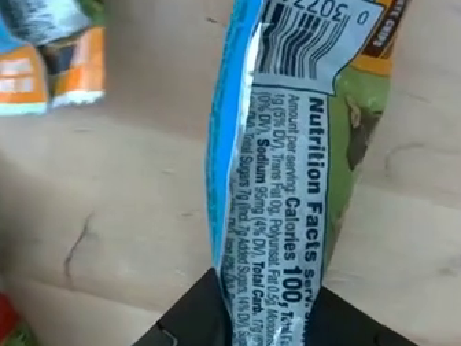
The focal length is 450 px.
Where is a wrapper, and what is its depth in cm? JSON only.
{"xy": [301, 98], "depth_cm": 7.1}
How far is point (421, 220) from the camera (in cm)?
10.4
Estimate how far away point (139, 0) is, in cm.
9.5
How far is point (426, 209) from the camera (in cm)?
10.4
